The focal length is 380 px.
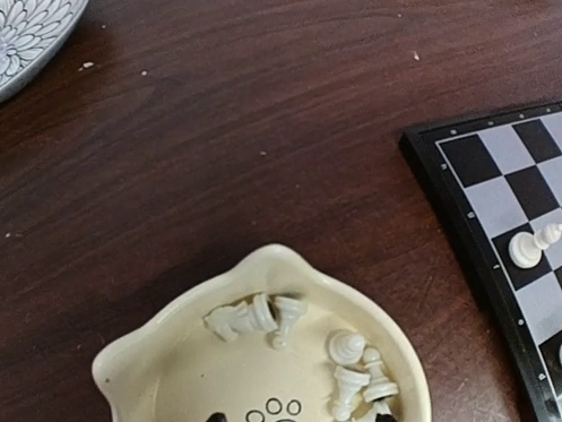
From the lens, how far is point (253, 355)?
0.164m

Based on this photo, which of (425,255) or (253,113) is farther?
(253,113)

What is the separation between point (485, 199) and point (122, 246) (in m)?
0.203

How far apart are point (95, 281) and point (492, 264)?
0.212m

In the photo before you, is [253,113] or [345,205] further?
[253,113]

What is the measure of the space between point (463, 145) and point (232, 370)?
0.178 m

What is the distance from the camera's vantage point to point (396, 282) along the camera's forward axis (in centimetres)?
18.9

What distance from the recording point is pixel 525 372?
0.152 meters

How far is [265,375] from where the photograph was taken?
6.33 inches

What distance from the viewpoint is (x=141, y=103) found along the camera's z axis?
24.0 centimetres

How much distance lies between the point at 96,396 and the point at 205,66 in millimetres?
219

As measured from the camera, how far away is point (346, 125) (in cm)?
23.1

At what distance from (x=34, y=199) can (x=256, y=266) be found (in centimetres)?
16.8

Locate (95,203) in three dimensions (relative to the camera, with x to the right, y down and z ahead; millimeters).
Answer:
(-110, -6, 208)

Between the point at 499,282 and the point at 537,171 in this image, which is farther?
the point at 537,171

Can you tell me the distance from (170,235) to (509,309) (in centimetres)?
18.3

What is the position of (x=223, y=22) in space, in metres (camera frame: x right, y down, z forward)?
(-0.047, -0.150, 0.276)

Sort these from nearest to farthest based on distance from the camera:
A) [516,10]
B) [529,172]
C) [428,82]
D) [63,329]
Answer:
[63,329], [529,172], [428,82], [516,10]

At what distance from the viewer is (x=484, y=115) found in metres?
0.216

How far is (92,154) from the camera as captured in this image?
22.3 cm

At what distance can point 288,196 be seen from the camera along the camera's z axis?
0.210 metres

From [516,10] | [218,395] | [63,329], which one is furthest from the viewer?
[516,10]

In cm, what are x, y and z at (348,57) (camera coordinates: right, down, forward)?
(4.8, -11.2, 25.8)
